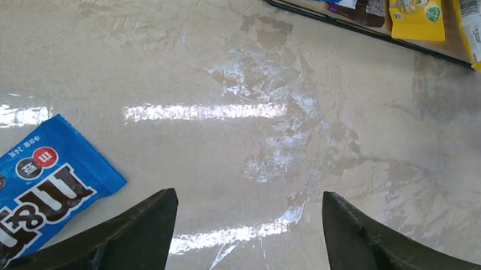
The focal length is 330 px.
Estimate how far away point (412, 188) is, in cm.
35.2
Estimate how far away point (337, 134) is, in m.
0.314
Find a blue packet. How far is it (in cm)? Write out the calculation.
Location: (53, 174)
Opposite edges: (6, 153), (62, 228)
Span in the image = √((62 − 6)² + (228 − 153)²) = 94 px
Physical span ≈ 5.6 cm
Depth = focal length × physical span / span in the image = 330 × 5.6 / 94 = 19.7 cm
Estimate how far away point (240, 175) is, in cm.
27.2
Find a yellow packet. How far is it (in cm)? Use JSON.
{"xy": [416, 15], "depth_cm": 33.0}
